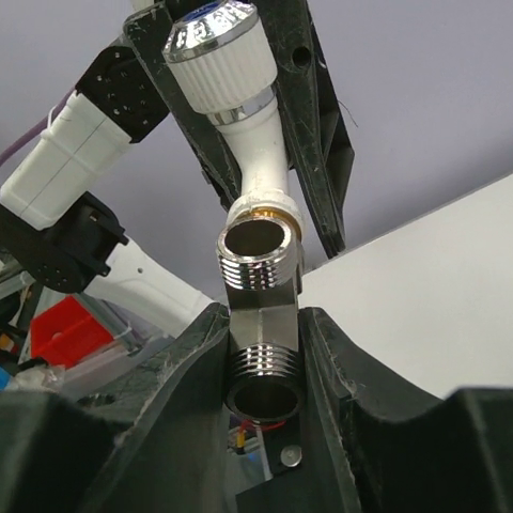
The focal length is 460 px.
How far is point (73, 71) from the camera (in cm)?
59.6
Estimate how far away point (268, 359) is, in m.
0.113
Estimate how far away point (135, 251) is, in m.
0.518
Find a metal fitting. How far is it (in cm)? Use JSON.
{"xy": [260, 251], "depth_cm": 12.7}
